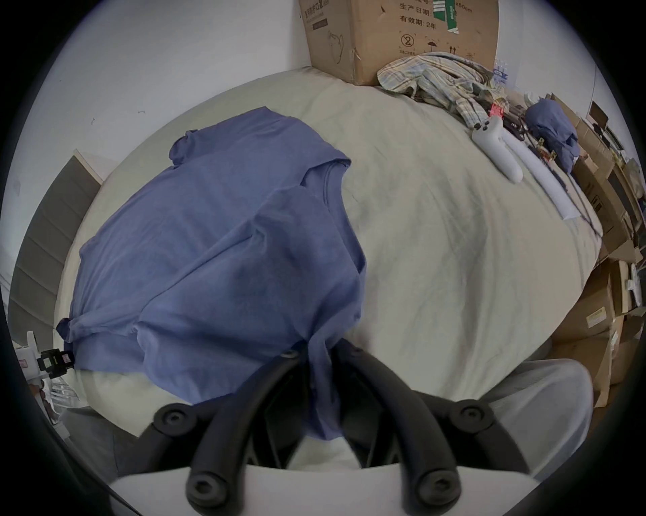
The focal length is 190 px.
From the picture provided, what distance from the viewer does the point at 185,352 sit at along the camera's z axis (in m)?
0.109

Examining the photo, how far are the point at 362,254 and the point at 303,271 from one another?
0.045m

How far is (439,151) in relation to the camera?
18.8 cm

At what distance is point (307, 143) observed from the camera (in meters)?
0.204

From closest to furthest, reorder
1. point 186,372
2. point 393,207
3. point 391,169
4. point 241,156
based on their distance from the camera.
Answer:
1. point 186,372
2. point 393,207
3. point 391,169
4. point 241,156

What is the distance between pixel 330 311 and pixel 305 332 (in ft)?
0.069

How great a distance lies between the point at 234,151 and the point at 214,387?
27.0cm

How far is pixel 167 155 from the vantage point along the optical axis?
0.992 ft

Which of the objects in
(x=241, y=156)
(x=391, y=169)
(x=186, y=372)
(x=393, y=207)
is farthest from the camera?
(x=241, y=156)

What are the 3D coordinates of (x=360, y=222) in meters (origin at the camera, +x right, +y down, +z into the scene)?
(0.030, -0.030, 0.154)

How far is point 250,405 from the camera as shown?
0.049 meters

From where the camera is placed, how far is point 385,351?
0.110 meters

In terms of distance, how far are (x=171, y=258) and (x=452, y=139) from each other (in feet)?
1.253

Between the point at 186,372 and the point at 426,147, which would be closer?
the point at 186,372

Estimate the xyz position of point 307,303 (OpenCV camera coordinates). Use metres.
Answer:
(-0.010, 0.030, 0.125)

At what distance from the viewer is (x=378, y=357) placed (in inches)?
4.30

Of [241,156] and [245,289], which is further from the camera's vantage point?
[241,156]

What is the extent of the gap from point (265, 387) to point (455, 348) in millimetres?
122

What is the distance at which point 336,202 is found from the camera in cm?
16.3

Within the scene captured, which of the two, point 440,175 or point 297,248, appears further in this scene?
point 440,175

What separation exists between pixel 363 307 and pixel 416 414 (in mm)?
83

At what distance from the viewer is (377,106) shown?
0.848ft

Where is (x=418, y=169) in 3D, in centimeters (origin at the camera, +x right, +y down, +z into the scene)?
(10.3, -9.7, 17.6)
